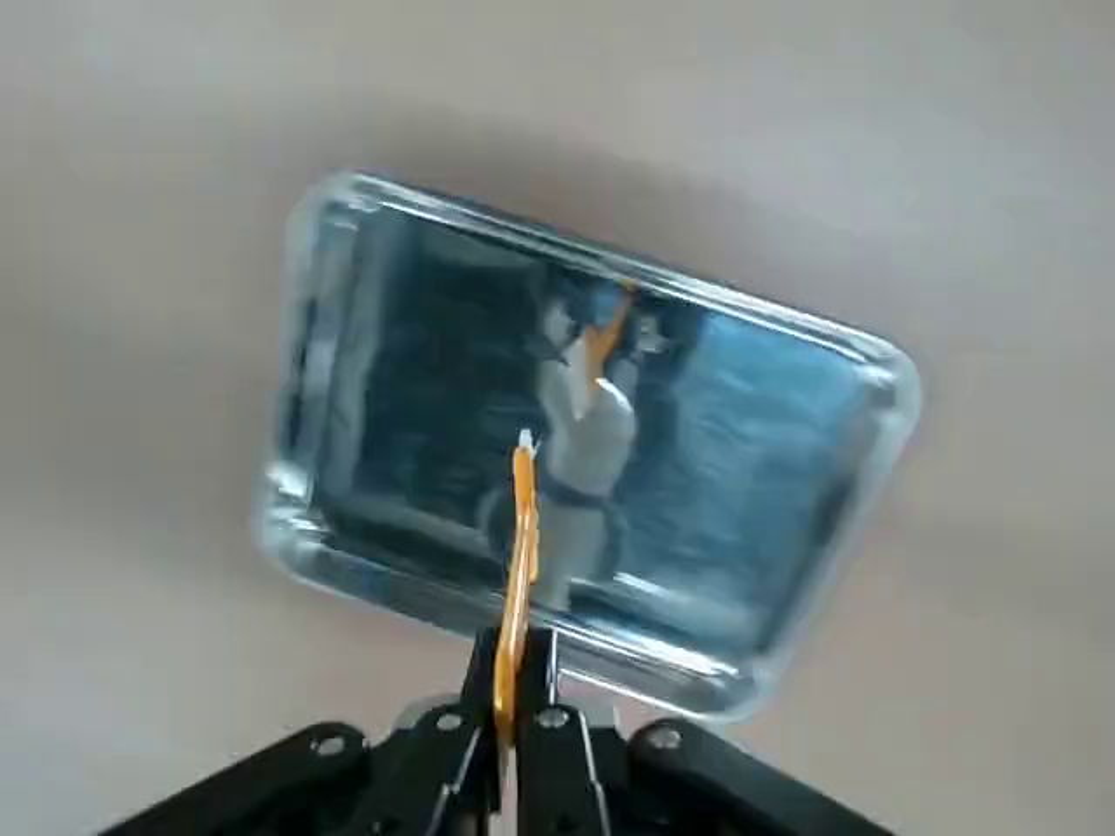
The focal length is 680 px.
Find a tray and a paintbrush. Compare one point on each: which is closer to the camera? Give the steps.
Tray: pixel (403, 401), depth ≈ 33.3 cm
Paintbrush: pixel (518, 558), depth ≈ 17.0 cm
Comparison: 17.0 < 33.3
Answer: paintbrush
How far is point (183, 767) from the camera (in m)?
0.444
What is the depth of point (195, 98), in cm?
30.5
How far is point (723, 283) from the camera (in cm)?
29.2
